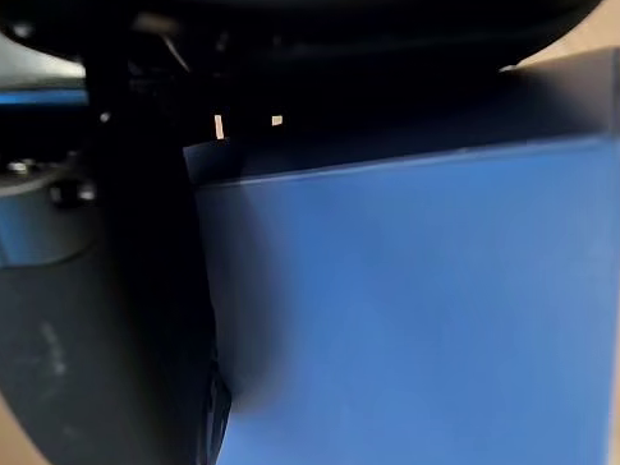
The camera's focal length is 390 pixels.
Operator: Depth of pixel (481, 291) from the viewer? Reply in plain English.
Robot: That's 0.062 meters.
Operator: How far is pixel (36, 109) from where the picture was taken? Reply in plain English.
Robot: Estimated at 0.049 meters.
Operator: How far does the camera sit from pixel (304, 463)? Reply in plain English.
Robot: The camera is 0.095 meters from pixel (304, 463).
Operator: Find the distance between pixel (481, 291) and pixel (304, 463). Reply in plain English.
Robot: Looks like 0.065 meters.
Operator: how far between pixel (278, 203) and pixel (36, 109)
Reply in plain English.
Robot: Estimated: 0.035 meters.
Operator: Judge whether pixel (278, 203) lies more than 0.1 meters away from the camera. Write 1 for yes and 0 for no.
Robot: 0
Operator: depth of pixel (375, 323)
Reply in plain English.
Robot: Its depth is about 0.070 meters.
